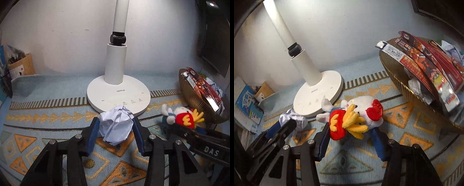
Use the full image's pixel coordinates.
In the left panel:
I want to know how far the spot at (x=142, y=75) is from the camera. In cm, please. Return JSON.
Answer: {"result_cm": 32.5}
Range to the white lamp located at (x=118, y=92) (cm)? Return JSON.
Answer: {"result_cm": 21.3}
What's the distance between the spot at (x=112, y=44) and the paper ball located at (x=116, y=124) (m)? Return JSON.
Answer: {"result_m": 0.168}
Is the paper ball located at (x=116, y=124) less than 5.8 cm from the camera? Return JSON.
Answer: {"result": false}
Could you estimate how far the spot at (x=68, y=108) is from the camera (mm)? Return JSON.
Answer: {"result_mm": 180}
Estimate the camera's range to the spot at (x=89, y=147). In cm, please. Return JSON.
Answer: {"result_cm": 6.5}
